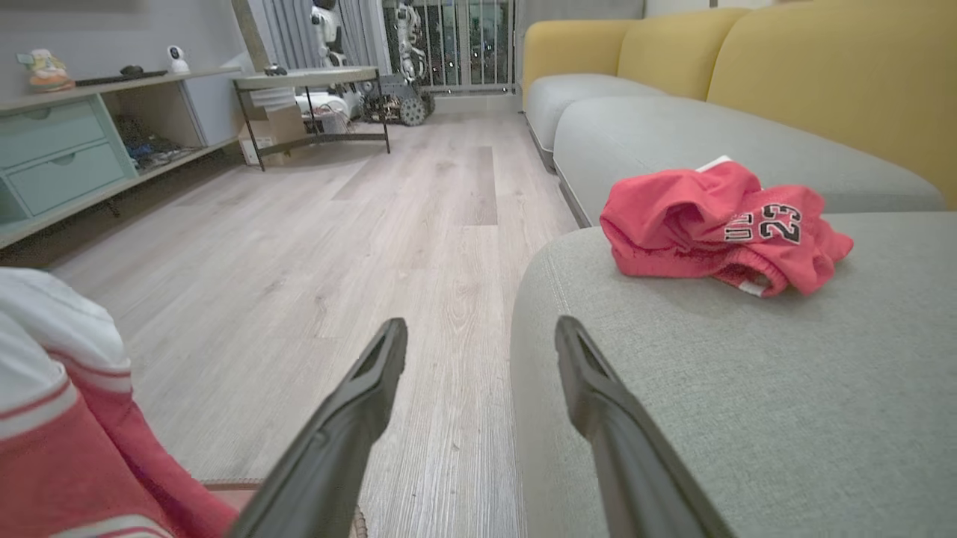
- Measure longest side of the red garment at 696,225. In cm, please. Round it. Reply in plain English.
- 24cm or so.
- Planning a pinch grasp on the red garment at 696,225: how wide is it? In cm, please. Round it. Reply in plain English.
- Probably around 11cm.
